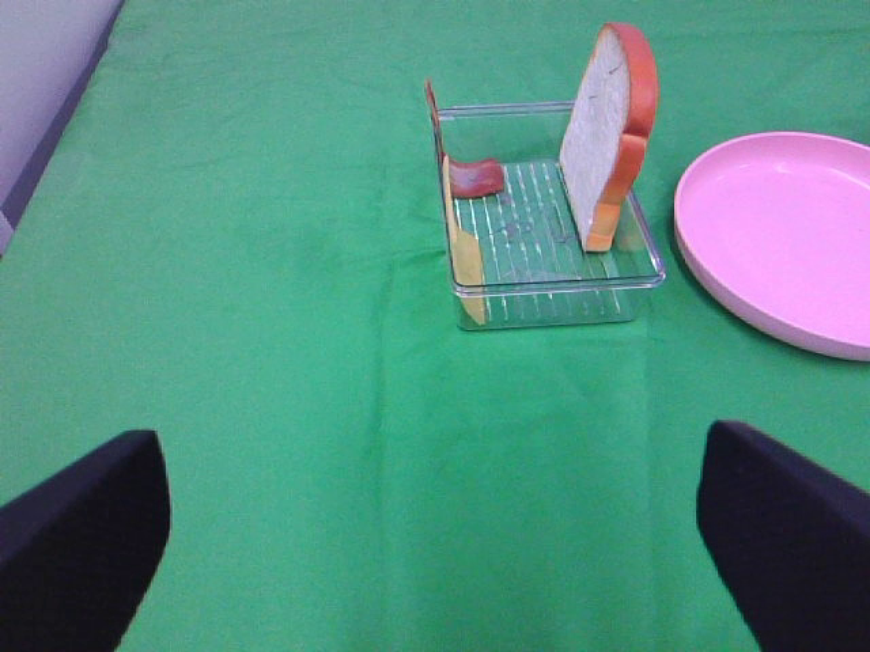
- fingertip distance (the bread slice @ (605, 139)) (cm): 36.7
